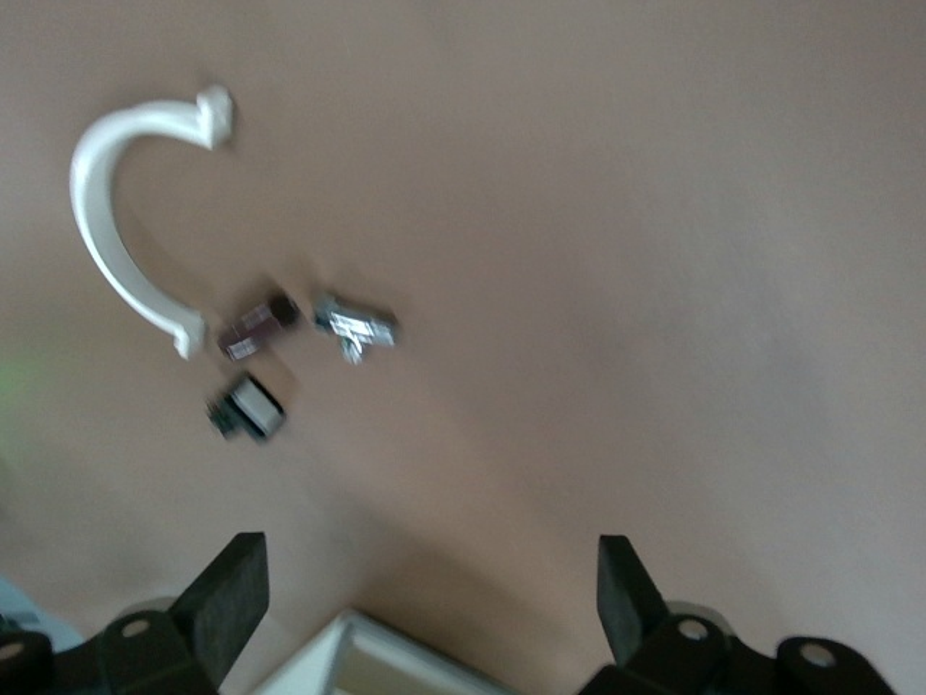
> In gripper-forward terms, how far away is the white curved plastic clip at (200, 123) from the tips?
19 centimetres
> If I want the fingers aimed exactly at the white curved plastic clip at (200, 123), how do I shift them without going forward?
left 15 centimetres and up 19 centimetres
